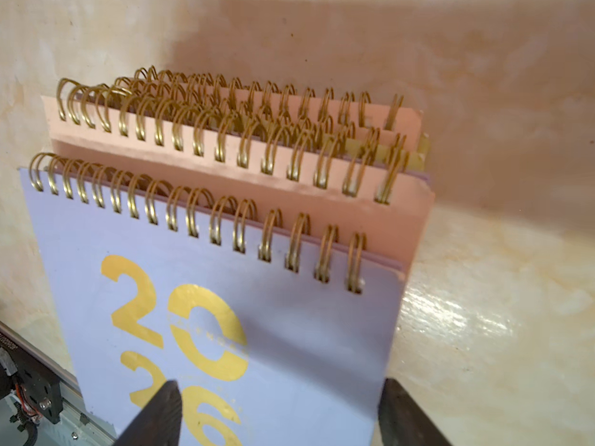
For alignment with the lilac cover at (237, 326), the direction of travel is left.
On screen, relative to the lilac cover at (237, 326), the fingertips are lower.
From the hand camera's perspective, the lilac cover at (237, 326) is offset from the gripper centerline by 7 mm up.
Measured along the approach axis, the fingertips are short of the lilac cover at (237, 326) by 21 mm.
